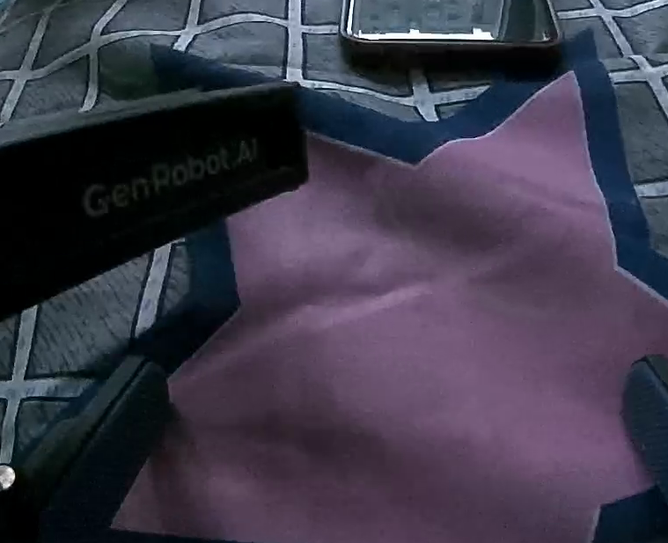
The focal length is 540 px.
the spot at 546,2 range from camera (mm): 163
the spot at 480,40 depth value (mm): 156
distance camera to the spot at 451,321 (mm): 118
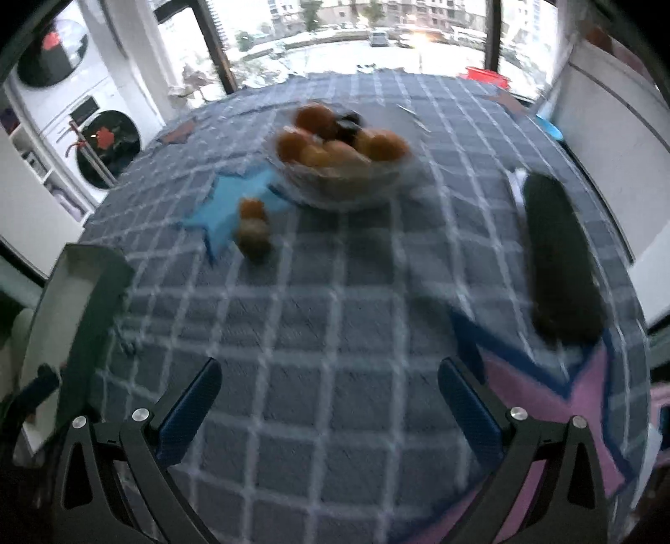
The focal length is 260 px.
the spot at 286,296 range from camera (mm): 164
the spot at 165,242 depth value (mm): 216
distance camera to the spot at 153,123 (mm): 1241
